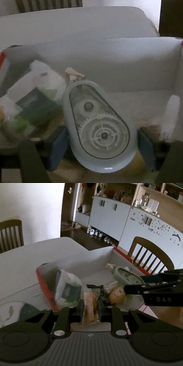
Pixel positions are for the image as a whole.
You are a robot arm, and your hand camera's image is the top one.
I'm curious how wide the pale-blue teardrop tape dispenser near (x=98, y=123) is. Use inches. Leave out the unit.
1.7
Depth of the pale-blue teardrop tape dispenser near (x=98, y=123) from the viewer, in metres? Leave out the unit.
0.147
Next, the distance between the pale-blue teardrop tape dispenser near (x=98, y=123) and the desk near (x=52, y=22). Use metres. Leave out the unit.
0.470
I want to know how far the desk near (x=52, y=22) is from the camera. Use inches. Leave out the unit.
21.7
